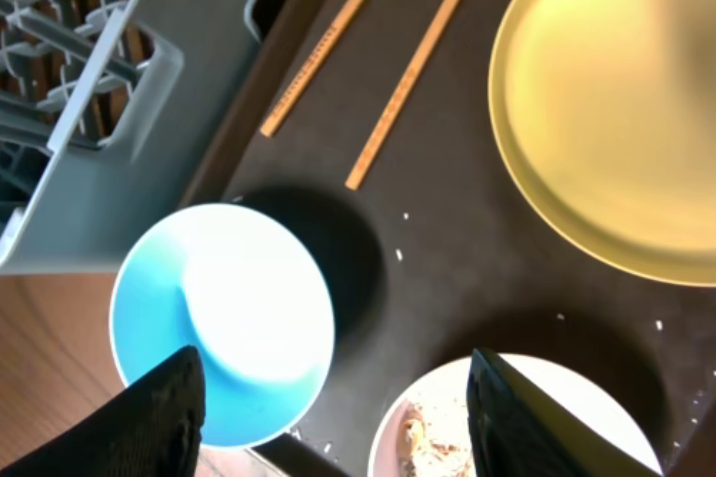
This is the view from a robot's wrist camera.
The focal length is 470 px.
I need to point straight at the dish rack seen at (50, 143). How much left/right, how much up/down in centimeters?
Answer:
I'd say 11.7 cm to the left and 2.0 cm up.
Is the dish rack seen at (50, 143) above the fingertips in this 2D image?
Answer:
Yes.
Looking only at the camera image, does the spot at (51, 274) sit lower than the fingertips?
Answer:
No.
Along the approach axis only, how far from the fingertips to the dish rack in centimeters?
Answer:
Roughly 11.4 cm.
